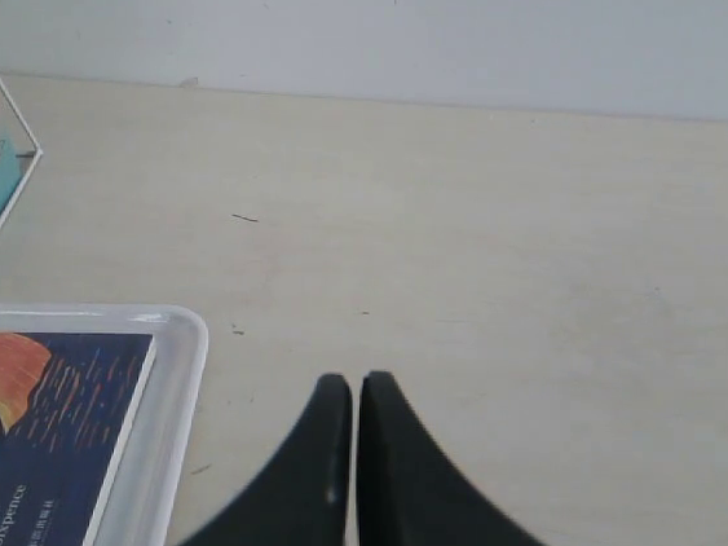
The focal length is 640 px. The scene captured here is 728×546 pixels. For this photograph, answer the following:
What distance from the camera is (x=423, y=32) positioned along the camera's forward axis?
616mm

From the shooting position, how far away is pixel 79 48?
0.653 metres

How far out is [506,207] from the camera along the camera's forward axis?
0.510 m

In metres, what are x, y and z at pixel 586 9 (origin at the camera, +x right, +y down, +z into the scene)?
(0.208, -0.246, 0.592)

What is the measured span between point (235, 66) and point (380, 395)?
1.998 feet

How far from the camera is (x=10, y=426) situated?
0.311 m

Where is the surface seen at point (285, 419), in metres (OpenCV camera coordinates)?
(-0.041, 0.077, 0.337)

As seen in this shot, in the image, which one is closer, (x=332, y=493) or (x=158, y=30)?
(x=332, y=493)

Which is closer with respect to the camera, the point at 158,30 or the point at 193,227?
the point at 193,227

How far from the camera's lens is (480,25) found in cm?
60.8

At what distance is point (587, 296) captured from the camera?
42.9 cm

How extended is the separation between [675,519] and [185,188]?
1.309 ft

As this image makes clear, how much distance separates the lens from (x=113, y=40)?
645mm

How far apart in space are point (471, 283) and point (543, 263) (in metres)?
0.062

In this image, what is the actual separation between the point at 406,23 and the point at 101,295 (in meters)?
0.389

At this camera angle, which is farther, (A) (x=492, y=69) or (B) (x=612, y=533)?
(A) (x=492, y=69)

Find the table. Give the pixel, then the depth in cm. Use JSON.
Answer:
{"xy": [533, 250], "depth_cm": 46.6}

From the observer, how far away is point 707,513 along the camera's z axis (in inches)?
12.21
